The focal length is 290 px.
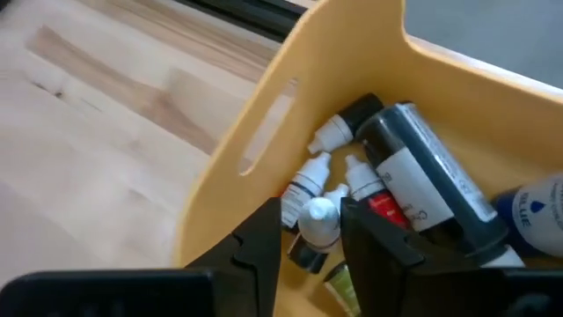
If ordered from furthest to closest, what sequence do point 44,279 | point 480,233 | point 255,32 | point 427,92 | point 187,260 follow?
point 255,32 → point 427,92 → point 480,233 → point 187,260 → point 44,279

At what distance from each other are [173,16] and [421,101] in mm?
197

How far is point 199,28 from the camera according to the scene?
0.218 metres

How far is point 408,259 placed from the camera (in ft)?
0.200

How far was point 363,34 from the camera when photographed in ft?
0.418

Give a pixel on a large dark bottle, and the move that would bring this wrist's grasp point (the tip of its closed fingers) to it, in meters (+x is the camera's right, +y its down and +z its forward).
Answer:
[422,176], offset (0.052, -0.011, 0.022)

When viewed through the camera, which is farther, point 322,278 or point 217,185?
point 322,278

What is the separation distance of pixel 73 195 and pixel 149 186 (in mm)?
53

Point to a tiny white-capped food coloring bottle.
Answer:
(318,216)

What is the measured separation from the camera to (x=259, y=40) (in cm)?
20.7

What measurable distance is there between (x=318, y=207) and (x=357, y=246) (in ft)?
0.079

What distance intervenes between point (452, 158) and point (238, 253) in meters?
0.115

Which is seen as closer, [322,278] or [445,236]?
[445,236]

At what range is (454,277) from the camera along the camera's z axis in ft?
0.144

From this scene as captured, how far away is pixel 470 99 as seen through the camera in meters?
0.137

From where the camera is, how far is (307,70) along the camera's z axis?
124mm

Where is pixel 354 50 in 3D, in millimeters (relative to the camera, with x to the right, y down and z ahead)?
(32, -51, 134)

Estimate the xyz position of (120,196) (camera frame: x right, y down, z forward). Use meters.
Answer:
(-0.108, 0.024, 0.183)

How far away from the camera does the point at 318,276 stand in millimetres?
153
